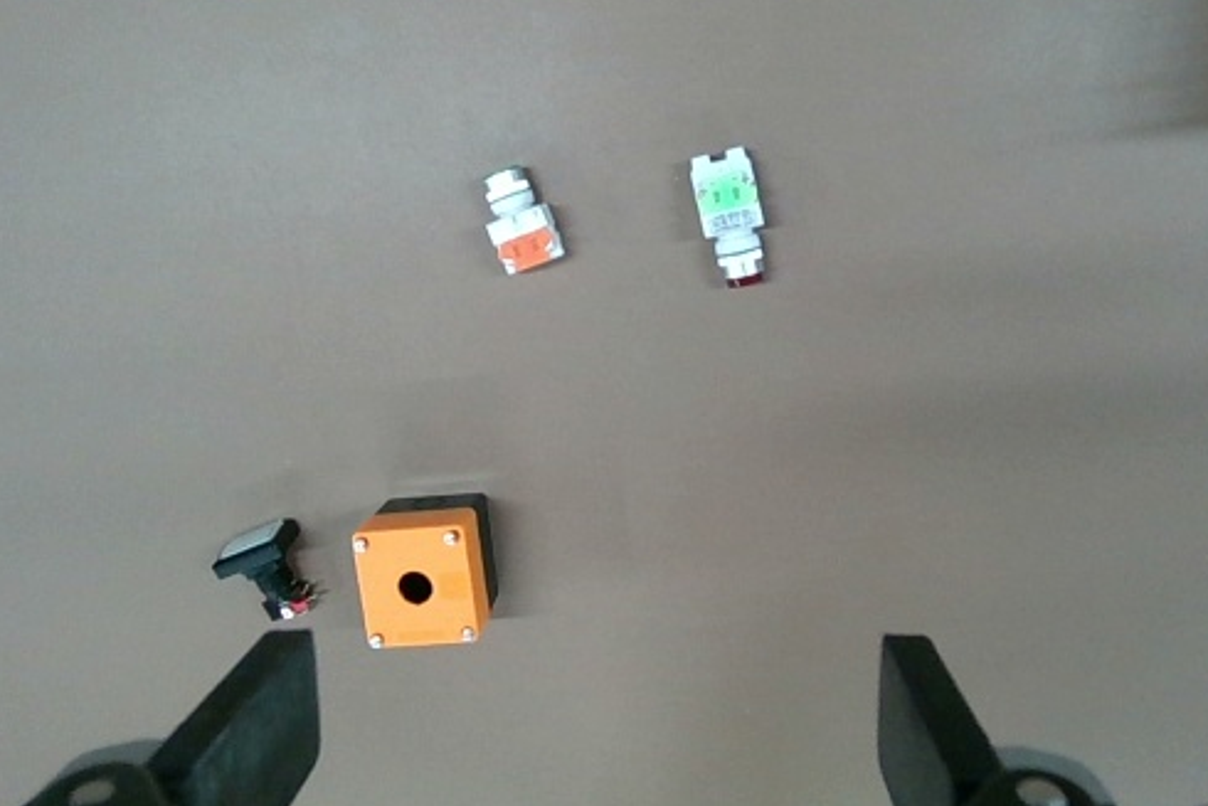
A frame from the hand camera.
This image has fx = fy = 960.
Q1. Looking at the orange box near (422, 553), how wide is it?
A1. 83 mm

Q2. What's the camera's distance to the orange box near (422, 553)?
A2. 589 mm

